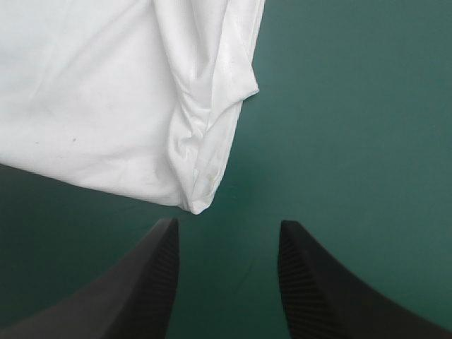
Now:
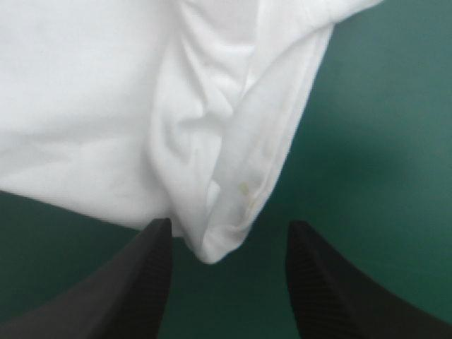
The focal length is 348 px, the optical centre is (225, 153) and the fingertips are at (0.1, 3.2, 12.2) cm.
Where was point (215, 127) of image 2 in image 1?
[196, 144]
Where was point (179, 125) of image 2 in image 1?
[181, 141]
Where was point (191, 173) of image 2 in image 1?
[186, 163]
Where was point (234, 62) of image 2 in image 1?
[203, 115]
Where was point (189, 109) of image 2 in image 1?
[185, 133]
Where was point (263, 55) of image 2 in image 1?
[214, 113]
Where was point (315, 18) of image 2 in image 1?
[234, 98]
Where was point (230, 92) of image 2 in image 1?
[202, 128]
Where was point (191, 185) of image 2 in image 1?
[186, 169]
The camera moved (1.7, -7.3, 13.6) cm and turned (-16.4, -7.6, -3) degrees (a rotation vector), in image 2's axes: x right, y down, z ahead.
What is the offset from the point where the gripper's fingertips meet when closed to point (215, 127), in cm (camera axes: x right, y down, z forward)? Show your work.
In image 1: (196, 144)
Lens distortion: small
Without the rotation = (196, 144) rotated by (16.4, 7.6, 3) degrees = (246, 40)
Disparity in y = 40 − 127 = -87 px
Pixels from centre = 40 − 153 = -113 px
Depth = (focal length × move down − pixels from centre × move ahead) / disparity = (348 × (-7.3) − (-113) × 13.6) / (-87) = (-2540.4 − (-1536.8)) / (-87) = -1003.6 / (-87) = 11.5 cm
Right of the camera = (x − centre x) × depth / focal length = (215 − 225) × 11.5 / 348 = -0.3 cm
Down from the camera = (y − centre y) × depth / focal length = (127 − 153) × 11.5 / 348 = -0.9 cm
From the fingertips = (right, down, depth) − fingertips = (-0.3, -0.9, 11.5) − (0.1, 3.2, 12.2) = (-0.4, -4.1, -0.7) cm
If I closed now, would that point be between the fingertips? no
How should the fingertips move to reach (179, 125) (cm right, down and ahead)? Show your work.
In image 1: (181, 141)
Lens distortion: small
Without the rotation = (181, 141) rotated by (16.4, 7.6, 3) degrees = (230, 37)
Disparity in y = 37 − 125 = -88 px
Pixels from centre = 37 − 153 = -116 px
Depth = (focal length × move down − pixels from centre × move ahead) / disparity = (348 × (-7.3) − (-116) × 13.6) / (-88) = (-2540.4 − (-1577.6)) / (-88) = -962.8 / (-88) = 10.9 cm
Right of the camera = (x − centre x) × depth / focal length = (179 − 225) × 10.9 / 348 = -1.4 cm
Down from the camera = (y − centre y) × depth / focal length = (125 − 153) × 10.9 / 348 = -0.9 cm
From the fingertips = (right, down, depth) − fingertips = (-1.4, -0.9, 10.9) − (0.1, 3.2, 12.2) = (-1.5, -4.1, -1.3) cm
If I closed now, would that point be between the fingertips? no
